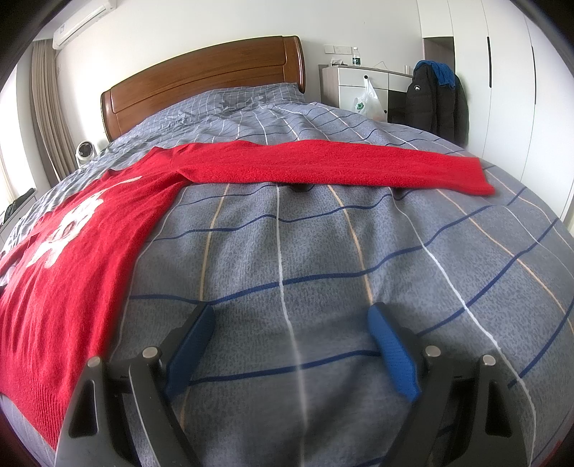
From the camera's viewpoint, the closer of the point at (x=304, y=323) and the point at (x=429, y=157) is the point at (x=304, y=323).
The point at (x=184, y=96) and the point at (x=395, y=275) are 181.7 cm apart.
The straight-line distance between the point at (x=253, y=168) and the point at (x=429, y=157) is 19.2 cm.
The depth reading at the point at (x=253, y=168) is 21.0 cm.
